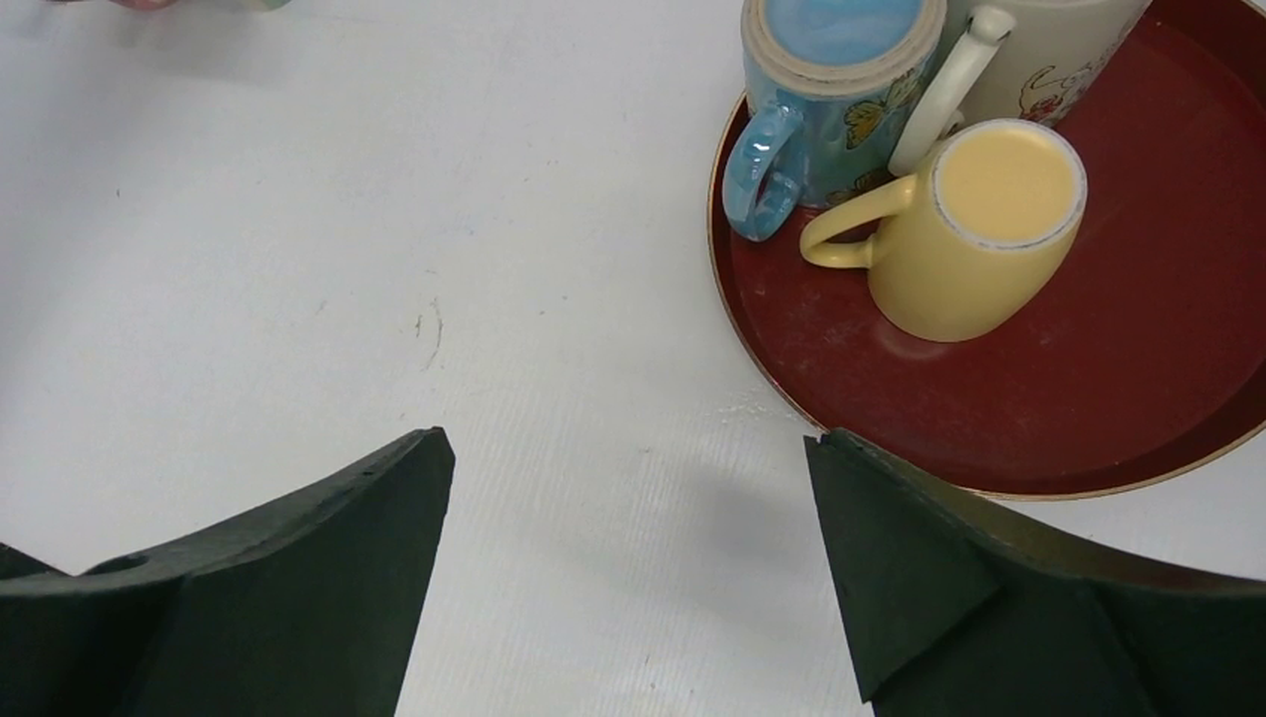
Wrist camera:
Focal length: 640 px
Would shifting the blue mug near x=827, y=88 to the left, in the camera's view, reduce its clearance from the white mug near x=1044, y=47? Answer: no
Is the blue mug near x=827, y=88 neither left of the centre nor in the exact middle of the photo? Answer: yes
